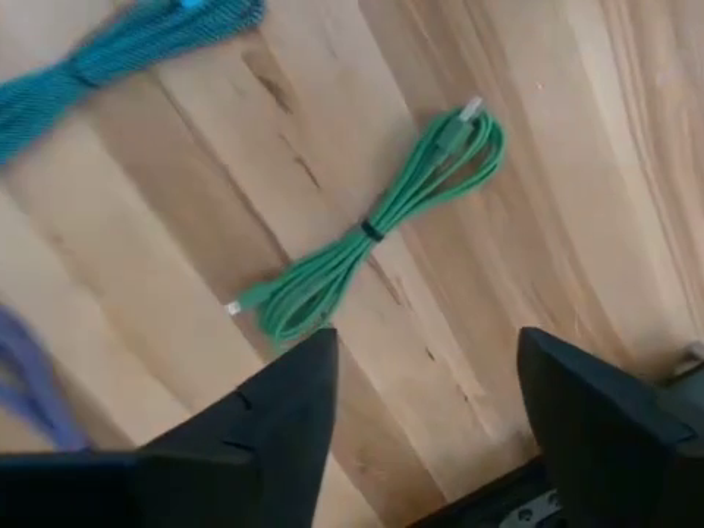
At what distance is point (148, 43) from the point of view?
0.654 ft

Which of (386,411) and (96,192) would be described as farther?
(386,411)

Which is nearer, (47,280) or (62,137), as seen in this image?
(62,137)

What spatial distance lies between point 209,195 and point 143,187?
30 mm

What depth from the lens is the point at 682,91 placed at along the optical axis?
9.12 inches

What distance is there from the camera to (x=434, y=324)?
26.4 centimetres

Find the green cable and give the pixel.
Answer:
(368, 236)

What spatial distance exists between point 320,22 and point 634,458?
0.686 feet

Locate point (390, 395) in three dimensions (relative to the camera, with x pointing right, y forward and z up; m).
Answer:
(0.023, 0.277, -0.077)

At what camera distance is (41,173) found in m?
0.226

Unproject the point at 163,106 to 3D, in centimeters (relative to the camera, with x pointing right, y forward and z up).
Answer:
(-8.4, 22.0, 7.1)

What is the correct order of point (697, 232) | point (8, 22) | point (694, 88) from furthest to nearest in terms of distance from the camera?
point (697, 232)
point (694, 88)
point (8, 22)

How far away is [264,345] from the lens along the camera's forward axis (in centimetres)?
26.1

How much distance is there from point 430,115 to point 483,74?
0.032m

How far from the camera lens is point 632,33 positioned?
0.726 ft

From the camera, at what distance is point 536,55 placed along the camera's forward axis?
222 millimetres

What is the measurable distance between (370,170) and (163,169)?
9.7 cm

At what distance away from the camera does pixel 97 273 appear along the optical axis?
24.3 centimetres
